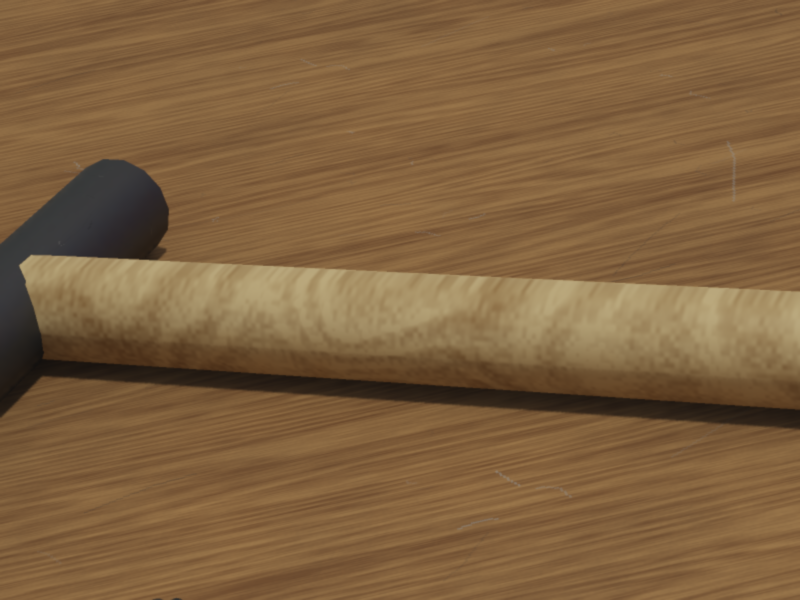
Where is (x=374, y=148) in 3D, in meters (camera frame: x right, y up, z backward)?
(-0.007, 0.041, -0.693)

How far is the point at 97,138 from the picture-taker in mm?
728

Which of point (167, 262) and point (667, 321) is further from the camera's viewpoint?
point (167, 262)

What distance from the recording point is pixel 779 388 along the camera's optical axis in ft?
1.710

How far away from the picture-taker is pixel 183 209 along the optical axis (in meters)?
0.674

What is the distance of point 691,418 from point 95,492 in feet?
0.422

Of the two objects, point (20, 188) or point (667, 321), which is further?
point (20, 188)

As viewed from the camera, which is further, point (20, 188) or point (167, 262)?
point (20, 188)

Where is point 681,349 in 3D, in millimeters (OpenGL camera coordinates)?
(59, -10, -526)

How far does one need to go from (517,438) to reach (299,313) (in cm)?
5.8

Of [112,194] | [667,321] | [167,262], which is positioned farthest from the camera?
[112,194]

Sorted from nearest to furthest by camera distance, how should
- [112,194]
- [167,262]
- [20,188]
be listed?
1. [167,262]
2. [112,194]
3. [20,188]

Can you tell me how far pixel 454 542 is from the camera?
506 millimetres

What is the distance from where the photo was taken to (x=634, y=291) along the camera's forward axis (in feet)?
1.762

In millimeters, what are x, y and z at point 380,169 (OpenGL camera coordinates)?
(-5, 35, -679)

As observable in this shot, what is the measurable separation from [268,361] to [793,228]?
0.136 meters

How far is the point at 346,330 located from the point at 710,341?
0.083 m

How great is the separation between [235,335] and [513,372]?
0.066m

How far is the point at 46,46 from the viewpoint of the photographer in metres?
0.805

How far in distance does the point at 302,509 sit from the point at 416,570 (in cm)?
3.7

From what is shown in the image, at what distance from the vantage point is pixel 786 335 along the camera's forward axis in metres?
0.518

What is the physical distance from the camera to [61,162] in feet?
2.349

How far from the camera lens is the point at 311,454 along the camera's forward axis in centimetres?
54.6
